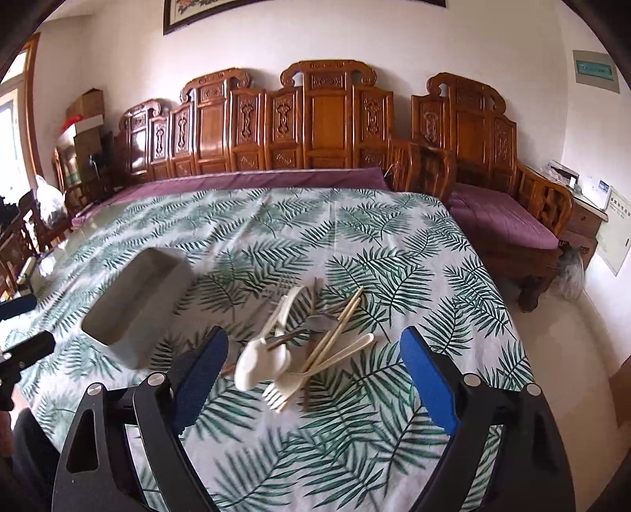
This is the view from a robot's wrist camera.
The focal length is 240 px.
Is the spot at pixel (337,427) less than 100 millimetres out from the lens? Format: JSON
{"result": false}
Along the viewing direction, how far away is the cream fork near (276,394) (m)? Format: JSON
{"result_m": 0.222}
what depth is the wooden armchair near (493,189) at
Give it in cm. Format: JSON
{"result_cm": 107.7}
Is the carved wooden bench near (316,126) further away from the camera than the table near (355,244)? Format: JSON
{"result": true}
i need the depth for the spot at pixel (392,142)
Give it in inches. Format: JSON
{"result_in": 38.3}
